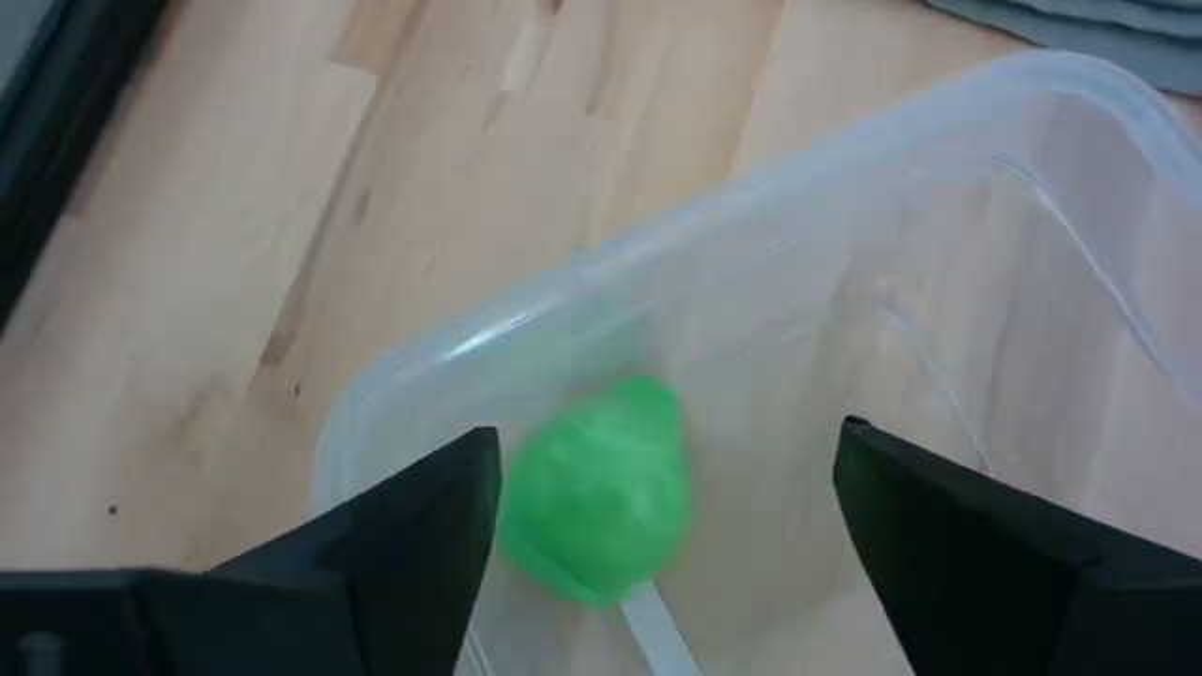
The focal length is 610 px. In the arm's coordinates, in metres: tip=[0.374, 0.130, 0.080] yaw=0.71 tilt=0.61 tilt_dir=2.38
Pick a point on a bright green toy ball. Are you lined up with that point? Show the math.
Bright green toy ball: pixel (592, 492)
Going straight down, the gripper lands at: (661, 465)
Offset right in the image ≈ -0.017 m
Offset up in the image ≈ -0.006 m
Image right, in the arm's axes = (cos(yaw), sin(yaw)) = (cos(0.71), sin(0.71)) = (0.758, 0.652)
Image up, in the arm's axes = (-sin(yaw), cos(yaw)) = (-0.652, 0.758)
Move = offset right × image right + offset up × image up = -0.017 × (0.758, 0.652) + (-0.006) × (-0.652, 0.758) = (-0.009, -0.016) m
Goal = tip + move = (0.374, 0.130) + (-0.009, -0.016) = (0.365, 0.114) m
Distance to move = √((-0.009)² + (-0.016)²) = 0.018 m
Lined up (within 0.02 m)? 0.018 < 0.02, so yes
